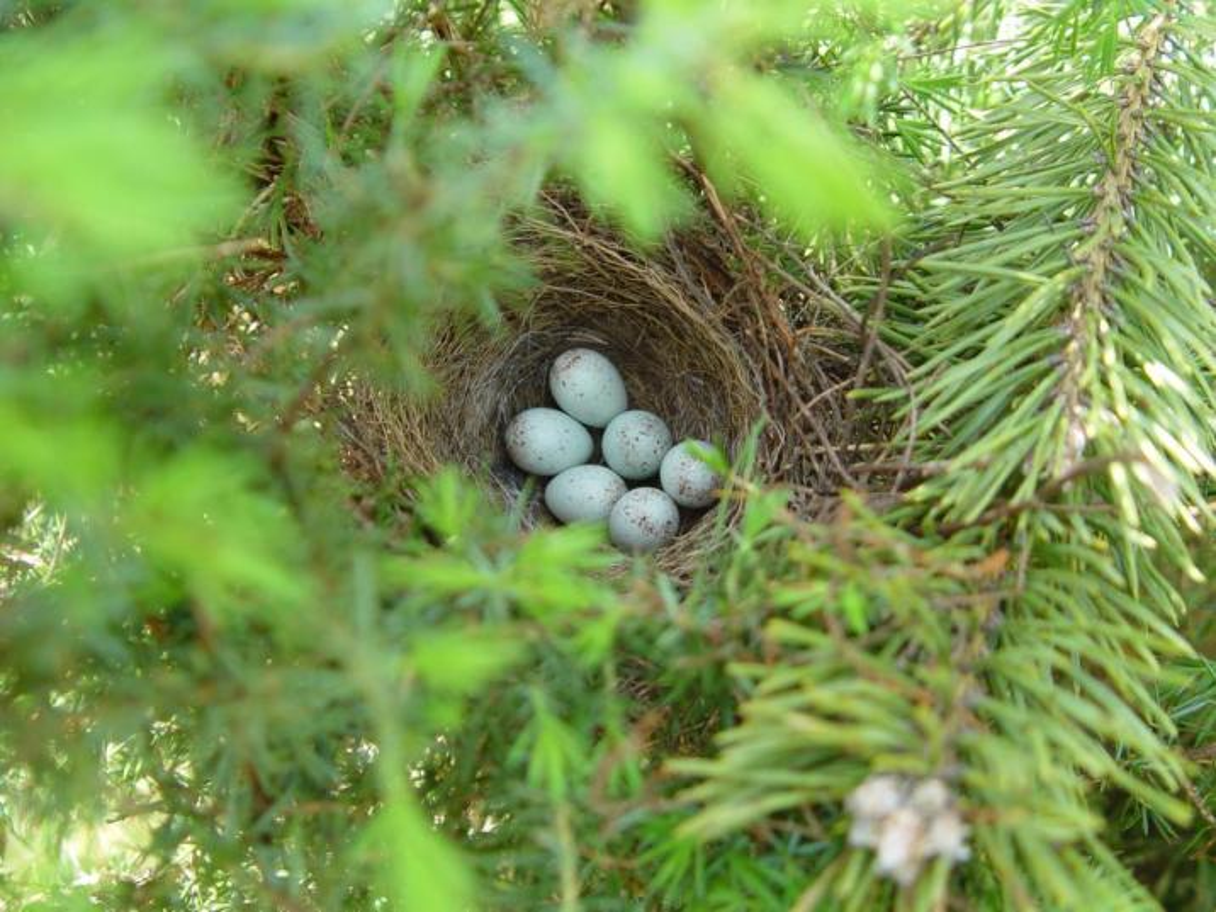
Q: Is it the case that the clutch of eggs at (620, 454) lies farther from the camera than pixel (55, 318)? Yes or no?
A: yes
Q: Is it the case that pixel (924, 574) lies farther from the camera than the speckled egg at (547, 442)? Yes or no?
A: no
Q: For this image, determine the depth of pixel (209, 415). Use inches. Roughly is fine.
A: 9
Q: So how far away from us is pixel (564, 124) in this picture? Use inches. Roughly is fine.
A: 8
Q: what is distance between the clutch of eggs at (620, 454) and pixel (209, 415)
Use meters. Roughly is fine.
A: 0.14
